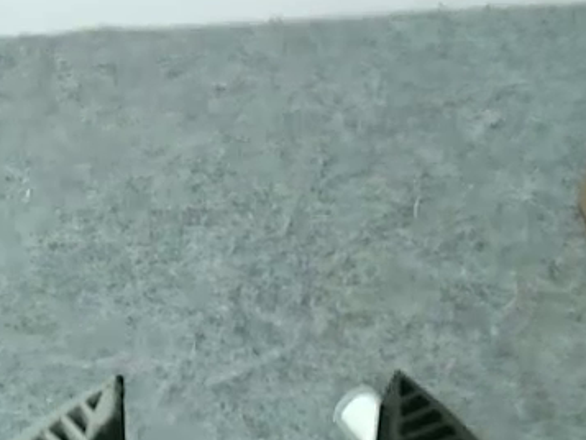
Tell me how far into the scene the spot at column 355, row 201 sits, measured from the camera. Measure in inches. 13.3
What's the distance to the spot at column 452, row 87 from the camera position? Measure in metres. 0.396
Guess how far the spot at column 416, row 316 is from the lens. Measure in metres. 0.294
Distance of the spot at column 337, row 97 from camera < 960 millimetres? Yes
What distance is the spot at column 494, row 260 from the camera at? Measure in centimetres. 31.5
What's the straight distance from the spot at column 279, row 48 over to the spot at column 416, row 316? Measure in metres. 0.190
